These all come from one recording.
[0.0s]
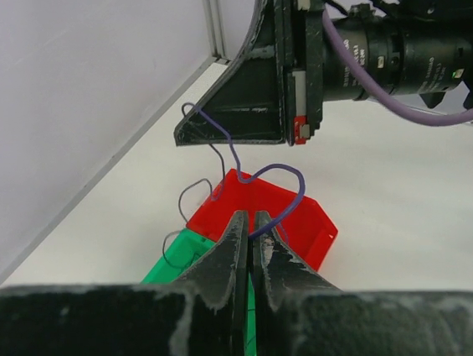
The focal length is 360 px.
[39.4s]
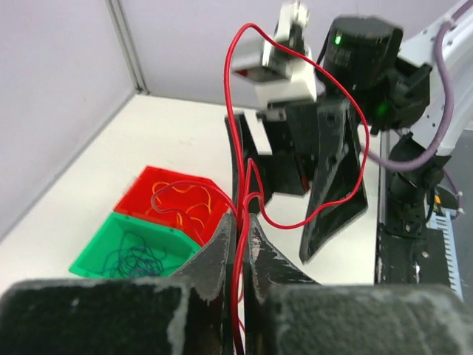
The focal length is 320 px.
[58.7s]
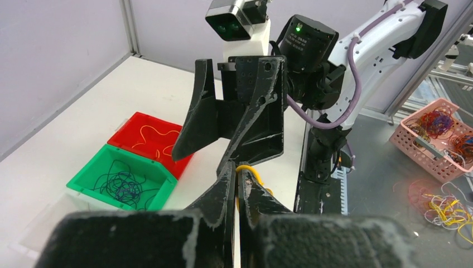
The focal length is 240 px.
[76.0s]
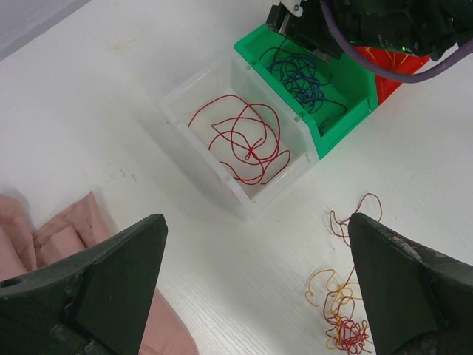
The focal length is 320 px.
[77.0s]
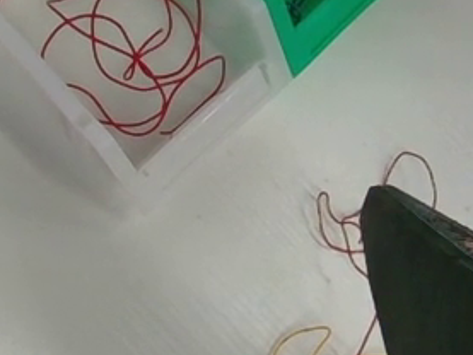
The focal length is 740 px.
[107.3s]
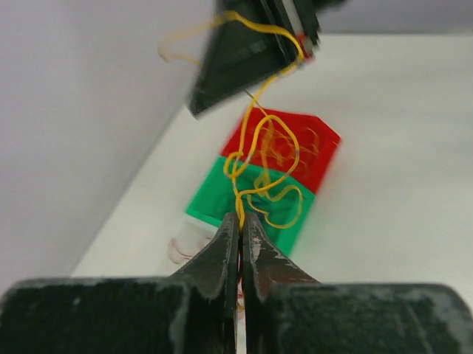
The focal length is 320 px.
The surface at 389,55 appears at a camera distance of 655 millimeters.
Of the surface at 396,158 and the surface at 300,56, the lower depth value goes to the surface at 300,56.
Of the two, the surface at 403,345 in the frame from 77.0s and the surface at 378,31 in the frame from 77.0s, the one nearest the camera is the surface at 403,345 in the frame from 77.0s.
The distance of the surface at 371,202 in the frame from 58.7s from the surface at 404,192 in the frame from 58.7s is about 120 millimeters.
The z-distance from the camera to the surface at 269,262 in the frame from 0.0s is 90 millimeters.
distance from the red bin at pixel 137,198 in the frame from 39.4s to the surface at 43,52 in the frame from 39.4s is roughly 390 millimeters
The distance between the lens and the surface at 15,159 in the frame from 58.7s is 578 millimeters.
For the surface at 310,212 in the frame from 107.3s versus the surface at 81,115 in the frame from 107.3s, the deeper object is the surface at 81,115 in the frame from 107.3s.
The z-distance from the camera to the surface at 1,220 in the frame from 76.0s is 393 millimeters.
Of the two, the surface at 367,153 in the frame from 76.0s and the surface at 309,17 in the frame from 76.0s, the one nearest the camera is the surface at 309,17 in the frame from 76.0s.
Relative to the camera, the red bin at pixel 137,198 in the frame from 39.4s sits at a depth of 611 millimeters.
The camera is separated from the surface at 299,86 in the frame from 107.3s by 697 millimeters.
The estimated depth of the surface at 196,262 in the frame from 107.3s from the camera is 89 millimeters.
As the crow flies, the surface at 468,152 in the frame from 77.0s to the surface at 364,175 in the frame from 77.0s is 71 millimeters.
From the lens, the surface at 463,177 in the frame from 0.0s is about 593 millimeters away.
